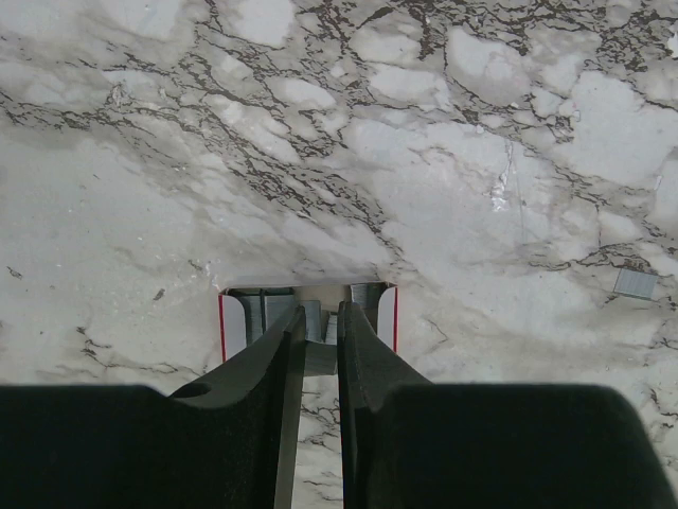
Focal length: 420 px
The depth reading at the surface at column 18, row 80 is 5.9 in.
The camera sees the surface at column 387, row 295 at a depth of 6.8 in.
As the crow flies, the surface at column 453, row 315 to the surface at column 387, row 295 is 1.5 in.
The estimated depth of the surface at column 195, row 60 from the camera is 6.1 in.
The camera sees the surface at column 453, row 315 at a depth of 7.5 in.
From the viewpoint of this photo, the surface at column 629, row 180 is 7.3 in away.
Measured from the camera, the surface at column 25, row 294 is 6.5 in away.
